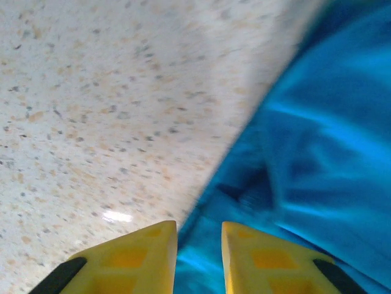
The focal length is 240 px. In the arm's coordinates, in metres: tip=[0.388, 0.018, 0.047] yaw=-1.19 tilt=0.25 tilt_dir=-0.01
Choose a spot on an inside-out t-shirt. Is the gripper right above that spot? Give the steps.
Inside-out t-shirt: at (330, 134)
Spot straight below the gripper: (192, 195)
Error right in the picture ≈ 0.068 m
Error up in the picture ≈ 0.032 m
Picture right, in the arm's axes = (cos(yaw), sin(yaw)) = (cos(-1.19), sin(-1.19)) = (0.372, -0.928)
Picture up, in the arm's axes = (-sin(yaw), cos(yaw)) = (0.928, 0.372)
Move = error right × picture right + error up × picture up = 0.068 × (0.372, -0.928) + 0.032 × (0.928, 0.372) = (0.055, -0.051) m
Goal = tip + move = (0.388, 0.018) + (0.055, -0.051) = (0.443, -0.033) m
Length of the move = √(0.055² + (-0.051)²) = 0.075 m
Lined up (within 0.02 m)? 0.075 ≥ 0.02, so no
